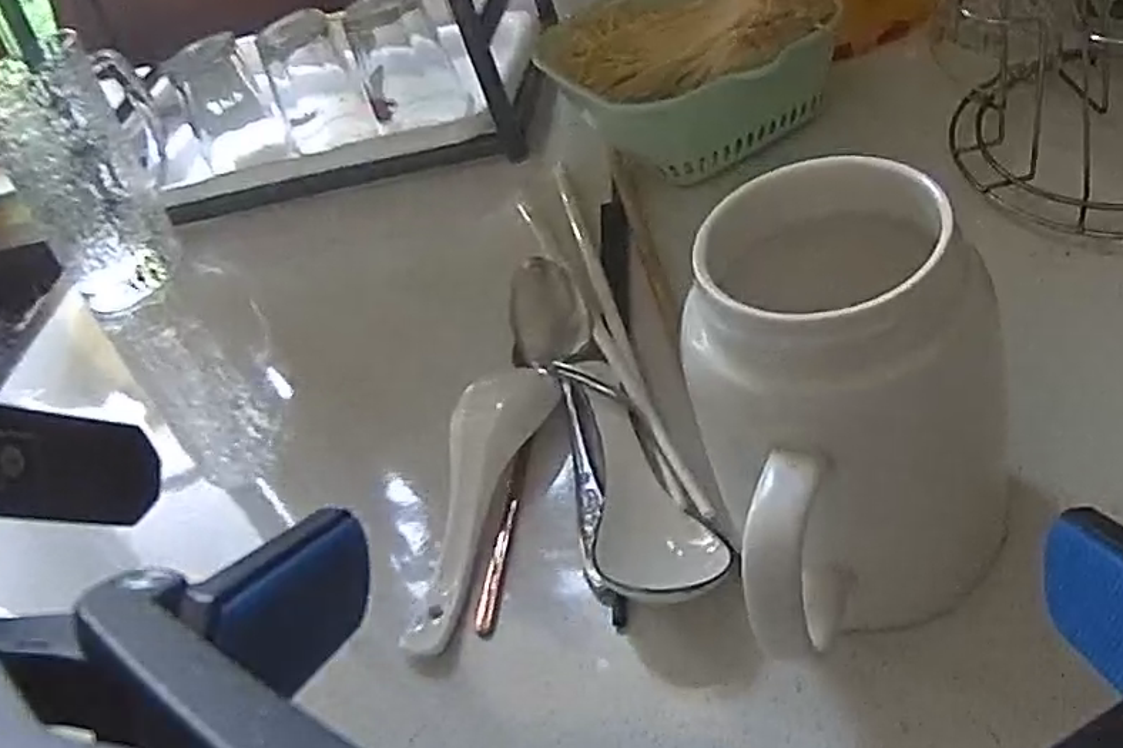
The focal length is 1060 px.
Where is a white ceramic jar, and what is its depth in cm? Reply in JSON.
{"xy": [845, 378], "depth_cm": 24.8}
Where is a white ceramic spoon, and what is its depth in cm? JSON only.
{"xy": [496, 409], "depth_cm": 42.0}
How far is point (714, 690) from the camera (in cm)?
30.5
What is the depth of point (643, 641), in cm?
32.4
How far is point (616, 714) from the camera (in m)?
0.304
